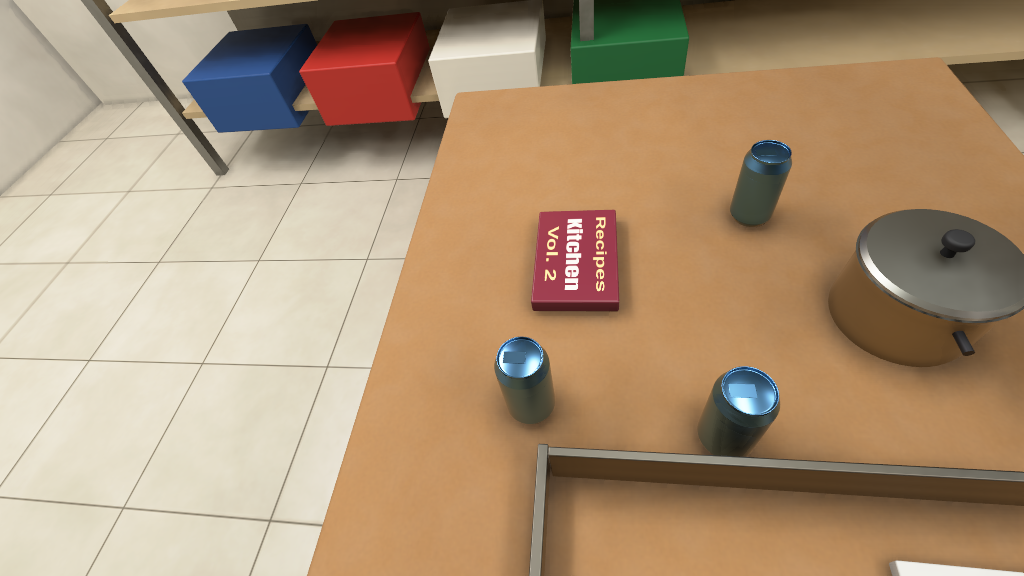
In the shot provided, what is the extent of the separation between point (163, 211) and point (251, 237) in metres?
0.61

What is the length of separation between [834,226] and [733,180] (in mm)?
163

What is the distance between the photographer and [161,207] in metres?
2.43

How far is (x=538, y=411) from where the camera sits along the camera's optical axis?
1.801ft

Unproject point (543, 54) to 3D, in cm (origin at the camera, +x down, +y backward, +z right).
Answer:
(-100.9, -209.2, 13.6)

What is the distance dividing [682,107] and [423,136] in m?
1.80

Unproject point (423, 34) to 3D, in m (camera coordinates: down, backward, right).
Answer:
(-1.154, -2.204, -0.403)

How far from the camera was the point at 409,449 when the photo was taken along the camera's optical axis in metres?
0.59

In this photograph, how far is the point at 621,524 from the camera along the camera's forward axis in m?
0.51

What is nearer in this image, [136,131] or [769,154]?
[769,154]

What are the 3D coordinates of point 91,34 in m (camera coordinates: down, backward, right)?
(-1.489, -2.842, -2.469)

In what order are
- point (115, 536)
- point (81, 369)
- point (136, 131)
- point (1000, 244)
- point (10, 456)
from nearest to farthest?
1. point (1000, 244)
2. point (115, 536)
3. point (10, 456)
4. point (81, 369)
5. point (136, 131)

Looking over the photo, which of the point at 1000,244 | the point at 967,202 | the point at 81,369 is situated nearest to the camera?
the point at 1000,244

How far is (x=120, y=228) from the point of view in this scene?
236.7 centimetres

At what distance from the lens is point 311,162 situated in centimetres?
249.0

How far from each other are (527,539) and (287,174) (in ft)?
7.92

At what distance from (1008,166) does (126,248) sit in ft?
9.77

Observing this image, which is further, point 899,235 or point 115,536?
point 115,536

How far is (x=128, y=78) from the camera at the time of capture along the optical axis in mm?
3054

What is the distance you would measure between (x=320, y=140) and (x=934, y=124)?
100.50 inches

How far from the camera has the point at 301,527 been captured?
1.38 meters

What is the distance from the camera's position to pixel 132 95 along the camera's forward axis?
315.2 cm

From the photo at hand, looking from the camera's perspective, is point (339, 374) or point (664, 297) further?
point (339, 374)
